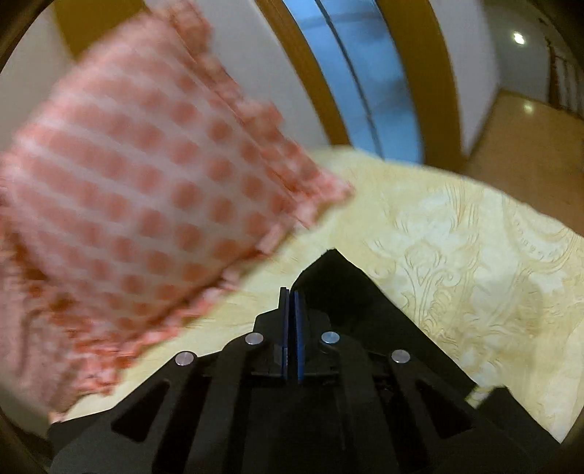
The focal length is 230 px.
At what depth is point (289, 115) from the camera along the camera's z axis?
1.345 ft

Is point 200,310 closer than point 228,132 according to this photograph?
No

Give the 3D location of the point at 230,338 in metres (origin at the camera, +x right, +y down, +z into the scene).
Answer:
(-0.058, 0.095, 0.192)

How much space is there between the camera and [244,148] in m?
0.22

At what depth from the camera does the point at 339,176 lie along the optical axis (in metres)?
0.28

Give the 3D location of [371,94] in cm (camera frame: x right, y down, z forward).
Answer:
(38.7, -68.8, 87.6)

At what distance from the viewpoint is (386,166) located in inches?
10.09

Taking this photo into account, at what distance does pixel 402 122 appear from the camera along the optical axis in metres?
1.06

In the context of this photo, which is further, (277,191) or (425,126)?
(425,126)

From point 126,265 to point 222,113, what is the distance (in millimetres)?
185

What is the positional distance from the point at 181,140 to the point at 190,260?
11.9cm

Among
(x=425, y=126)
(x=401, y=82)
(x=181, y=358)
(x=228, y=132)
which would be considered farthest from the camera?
(x=425, y=126)

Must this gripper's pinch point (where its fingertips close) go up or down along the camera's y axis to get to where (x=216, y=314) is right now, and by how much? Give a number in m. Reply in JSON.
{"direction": "down", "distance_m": 0.046}

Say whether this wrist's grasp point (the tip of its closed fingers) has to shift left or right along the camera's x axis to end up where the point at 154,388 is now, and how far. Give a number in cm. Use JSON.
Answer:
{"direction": "left", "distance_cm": 4.4}

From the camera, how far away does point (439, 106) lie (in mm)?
883

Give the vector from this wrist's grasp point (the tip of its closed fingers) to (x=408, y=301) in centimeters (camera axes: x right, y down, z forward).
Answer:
(8.5, 1.1, 1.7)

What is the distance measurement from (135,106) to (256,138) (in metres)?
0.15

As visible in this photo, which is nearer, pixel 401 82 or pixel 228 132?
pixel 228 132

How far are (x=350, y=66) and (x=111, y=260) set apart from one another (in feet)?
3.50

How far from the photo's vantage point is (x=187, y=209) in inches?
7.73

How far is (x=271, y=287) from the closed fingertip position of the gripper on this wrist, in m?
0.09

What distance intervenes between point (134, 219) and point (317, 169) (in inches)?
9.45

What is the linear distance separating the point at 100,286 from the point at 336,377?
254mm

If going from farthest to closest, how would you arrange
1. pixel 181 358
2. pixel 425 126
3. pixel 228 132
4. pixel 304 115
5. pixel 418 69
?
pixel 425 126 > pixel 418 69 > pixel 304 115 > pixel 228 132 > pixel 181 358

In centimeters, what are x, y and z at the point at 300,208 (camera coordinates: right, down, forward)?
(1.0, -3.4, 25.8)

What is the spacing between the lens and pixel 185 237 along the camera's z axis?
202 mm

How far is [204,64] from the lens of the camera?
0.736 ft
